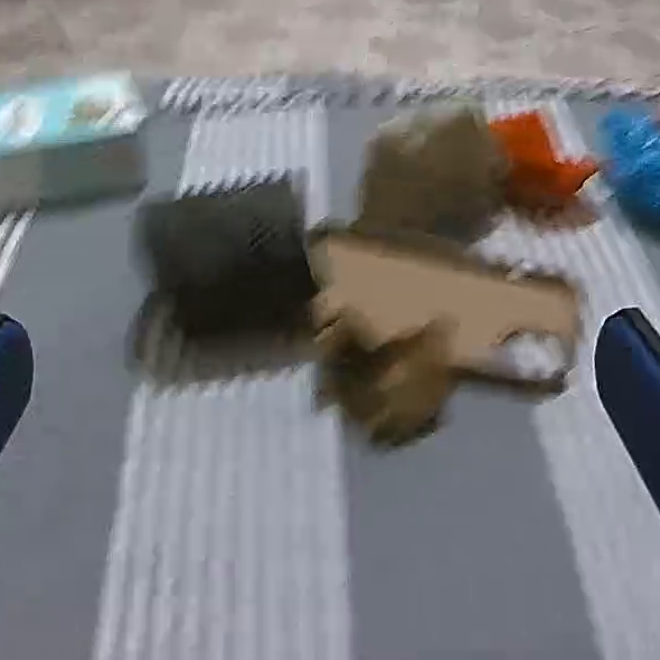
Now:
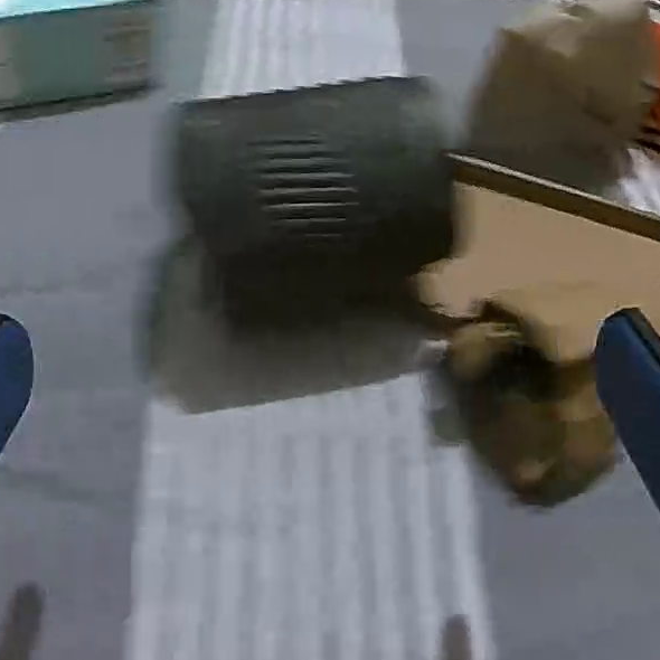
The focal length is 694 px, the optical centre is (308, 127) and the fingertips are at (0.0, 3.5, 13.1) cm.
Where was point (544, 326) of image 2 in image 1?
[367, 322]
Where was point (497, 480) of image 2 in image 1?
[359, 431]
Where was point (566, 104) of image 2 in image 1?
[430, 183]
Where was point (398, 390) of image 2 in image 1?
[293, 377]
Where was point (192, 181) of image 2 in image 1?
[158, 251]
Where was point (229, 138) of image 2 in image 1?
[177, 223]
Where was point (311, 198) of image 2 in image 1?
[229, 259]
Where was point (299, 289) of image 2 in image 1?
[225, 314]
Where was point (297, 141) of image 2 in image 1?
[219, 223]
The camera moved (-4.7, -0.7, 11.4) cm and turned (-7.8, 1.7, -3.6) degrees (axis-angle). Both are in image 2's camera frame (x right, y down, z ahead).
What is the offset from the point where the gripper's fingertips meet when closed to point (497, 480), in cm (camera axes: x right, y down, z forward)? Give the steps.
In image 1: (359, 431)
Lens distortion: too large to triangulate
Depth: about 16.7 cm
Right of the camera: about 5.2 cm
Down from the camera: about 9.7 cm
Offset = (right, down, depth) - fingertips = (5.2, 9.7, 16.7) - (0.0, 3.5, 13.1) = (5.2, 6.2, 3.6) cm
Is that point where the fingertips would close? no
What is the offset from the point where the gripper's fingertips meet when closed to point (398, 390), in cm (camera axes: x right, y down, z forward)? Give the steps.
In image 1: (293, 377)
Lens distortion: large, but it mostly cancels out here
Without the rotation = (293, 377) rotated by (7.8, -1.7, 3.6) degrees = (261, 273)
Shift in x = 261 - 398 = -137 px
Pixels from centre = 261 - 308 = -47 px
Depth = (focal length * move right - pixels from centre * move ahead) / shift = (694 * (-4.7) - (-47) * 11.4) / (-137) = (-3261.8 - (-535.8)) / (-137) = -2726 / (-137) = 19.9 cm
Right of the camera: about 2.7 cm
Down from the camera: about 8.0 cm
Offset = (right, down, depth) - fingertips = (2.7, 8.0, 19.9) - (0.0, 3.5, 13.1) = (2.7, 4.5, 6.8) cm
Is that point where the fingertips would close? no
